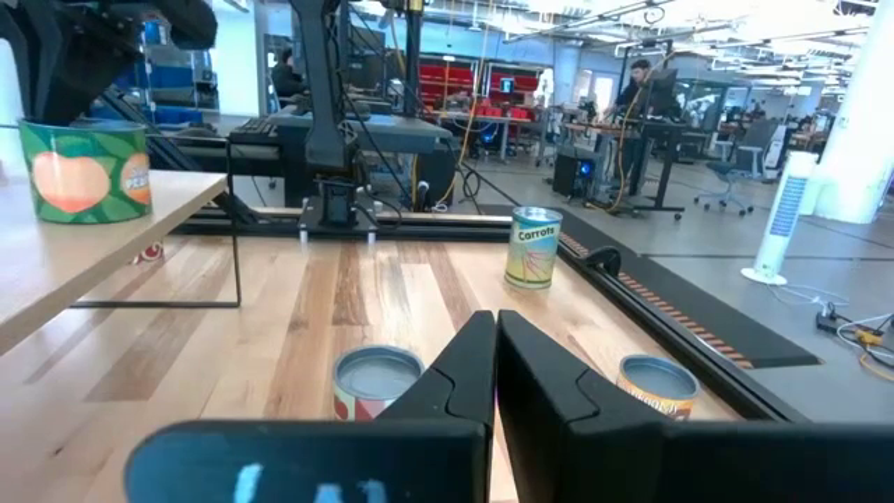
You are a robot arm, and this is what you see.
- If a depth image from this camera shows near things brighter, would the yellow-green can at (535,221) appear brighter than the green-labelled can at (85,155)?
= no
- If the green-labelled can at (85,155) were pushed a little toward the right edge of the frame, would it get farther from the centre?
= no
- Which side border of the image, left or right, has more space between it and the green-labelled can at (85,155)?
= right
